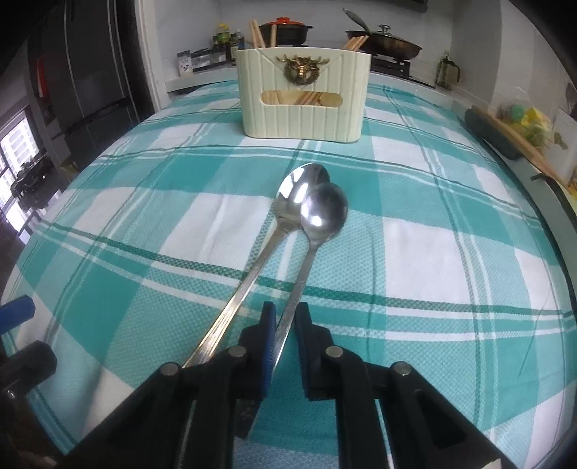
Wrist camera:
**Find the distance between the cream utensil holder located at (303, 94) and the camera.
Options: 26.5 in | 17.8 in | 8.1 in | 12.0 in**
8.1 in

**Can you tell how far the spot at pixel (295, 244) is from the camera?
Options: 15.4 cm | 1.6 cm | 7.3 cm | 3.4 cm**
15.4 cm

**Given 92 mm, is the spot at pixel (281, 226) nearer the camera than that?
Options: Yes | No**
No

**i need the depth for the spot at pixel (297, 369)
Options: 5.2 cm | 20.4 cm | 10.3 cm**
10.3 cm

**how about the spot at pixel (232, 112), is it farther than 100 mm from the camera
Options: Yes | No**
Yes

